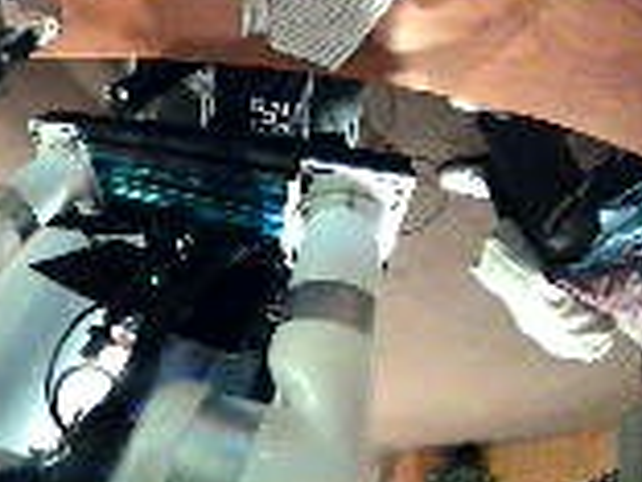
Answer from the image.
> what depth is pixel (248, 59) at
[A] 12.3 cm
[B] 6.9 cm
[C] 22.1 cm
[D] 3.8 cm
[C] 22.1 cm
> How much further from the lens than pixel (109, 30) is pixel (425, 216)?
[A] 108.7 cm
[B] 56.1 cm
[A] 108.7 cm
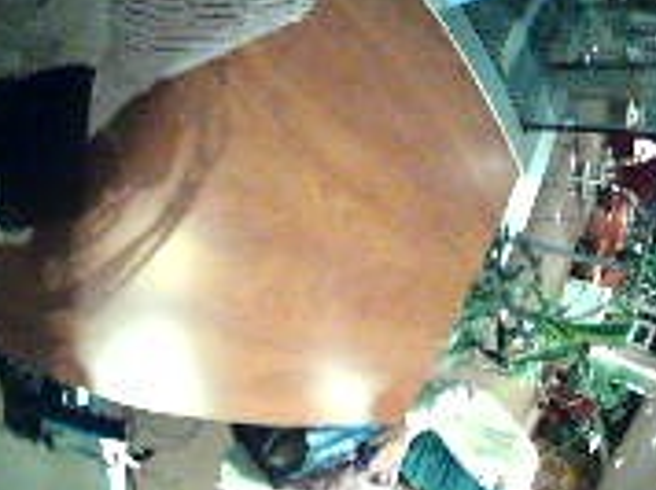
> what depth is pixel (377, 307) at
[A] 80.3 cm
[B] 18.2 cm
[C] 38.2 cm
[C] 38.2 cm
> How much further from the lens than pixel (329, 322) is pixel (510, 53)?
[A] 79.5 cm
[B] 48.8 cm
[B] 48.8 cm
